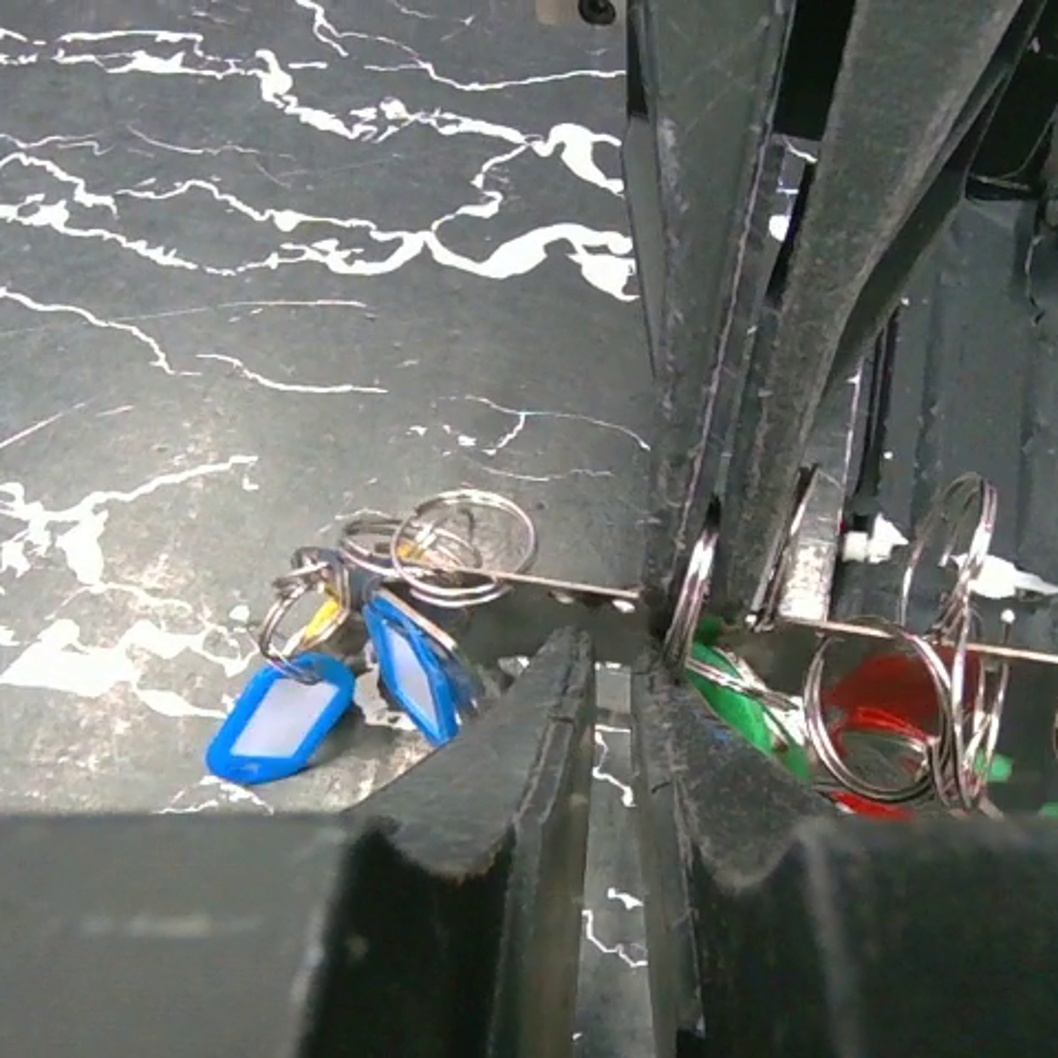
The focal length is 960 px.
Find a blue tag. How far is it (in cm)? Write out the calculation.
Position in the image: (287, 710)
Edge pixels: (235, 781), (324, 658)
Apparent span = √((324 - 235)² + (781 - 658)²) = 152 px
Real span ≈ 3.4 cm
Depth = focal length × real span / apparent span = 960 × 3.4 / 152 = 21.5 cm
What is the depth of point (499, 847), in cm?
6.8
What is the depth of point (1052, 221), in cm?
29.6
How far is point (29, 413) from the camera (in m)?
0.255
